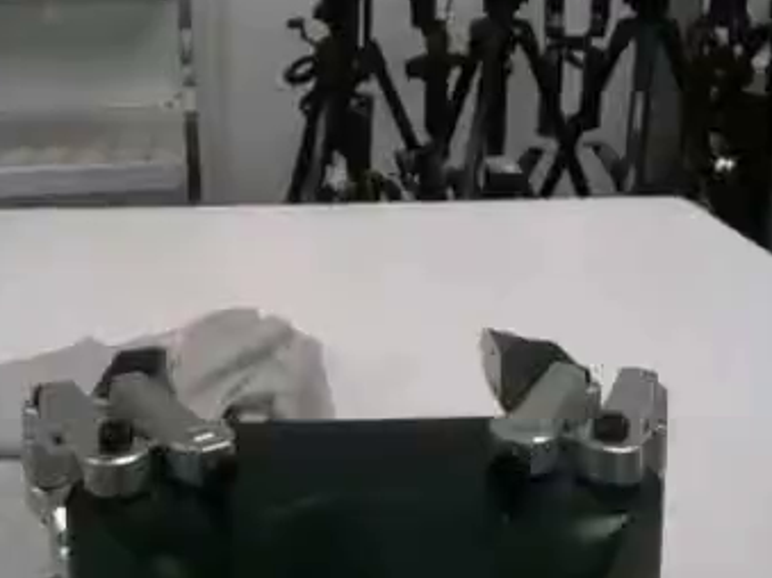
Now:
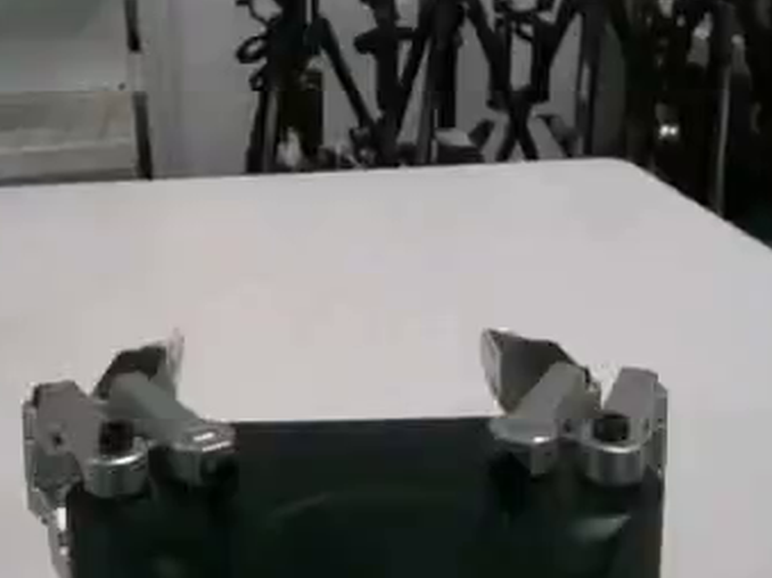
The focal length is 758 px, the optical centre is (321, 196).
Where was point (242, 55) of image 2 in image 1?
[291, 77]
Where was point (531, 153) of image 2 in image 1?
[580, 182]
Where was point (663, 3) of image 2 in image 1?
[720, 32]
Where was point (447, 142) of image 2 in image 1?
[494, 168]
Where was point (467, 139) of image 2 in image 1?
[515, 166]
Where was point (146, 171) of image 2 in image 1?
[194, 190]
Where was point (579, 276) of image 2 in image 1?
[638, 323]
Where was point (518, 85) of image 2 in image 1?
[568, 112]
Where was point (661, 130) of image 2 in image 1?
[717, 163]
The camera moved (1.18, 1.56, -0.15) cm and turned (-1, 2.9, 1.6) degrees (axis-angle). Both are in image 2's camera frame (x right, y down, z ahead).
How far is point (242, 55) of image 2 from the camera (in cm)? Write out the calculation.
Match in image 1: (291, 77)
Lens distortion: small
Without the rotation = (291, 77) rotated by (1, -2.9, -1.6) degrees = (249, 64)
Parallax in y = 64 − 55 = 9 px, too small to triangulate
Estimated depth ≈ 137.8 cm
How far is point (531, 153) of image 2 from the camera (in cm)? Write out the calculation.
Match in image 1: (580, 182)
Lens distortion: small
Without the rotation = (580, 182) rotated by (1, -2.9, -1.6) degrees = (537, 162)
Parallax in y = 162 − 153 = 9 px, too small to triangulate
Estimated depth ≈ 139.0 cm
